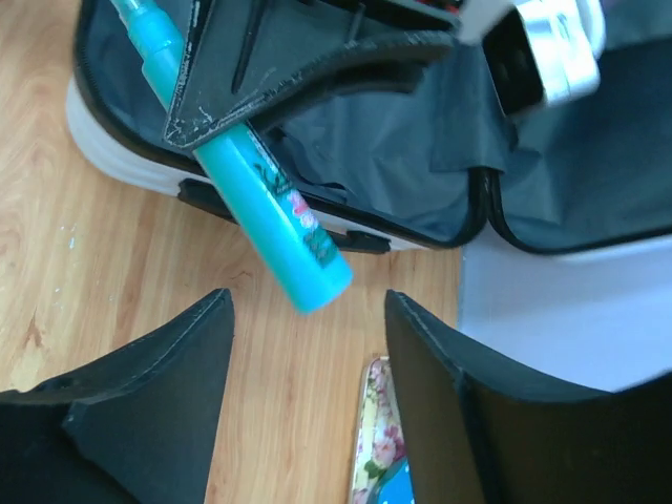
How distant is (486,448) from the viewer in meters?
0.067

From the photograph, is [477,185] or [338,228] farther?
[477,185]

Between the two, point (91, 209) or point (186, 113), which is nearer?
point (186, 113)

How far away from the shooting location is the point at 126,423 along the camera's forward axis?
0.213 feet

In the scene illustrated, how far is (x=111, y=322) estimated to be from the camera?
359 mm

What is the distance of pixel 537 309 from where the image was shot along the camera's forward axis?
595mm

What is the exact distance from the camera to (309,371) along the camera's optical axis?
47.7cm

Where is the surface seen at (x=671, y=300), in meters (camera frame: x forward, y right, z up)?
(0.486, 0.350, -0.051)

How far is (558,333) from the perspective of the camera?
566 millimetres

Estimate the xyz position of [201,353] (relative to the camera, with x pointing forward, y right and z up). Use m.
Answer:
(0.105, -0.032, -0.024)

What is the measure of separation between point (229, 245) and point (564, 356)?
0.418 metres

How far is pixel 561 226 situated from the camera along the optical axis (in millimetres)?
528

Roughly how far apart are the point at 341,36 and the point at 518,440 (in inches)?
6.31

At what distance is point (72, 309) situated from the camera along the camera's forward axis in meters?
0.341

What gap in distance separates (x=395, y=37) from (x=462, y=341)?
4.63 inches

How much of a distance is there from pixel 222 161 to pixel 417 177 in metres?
0.385

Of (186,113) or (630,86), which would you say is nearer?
(186,113)
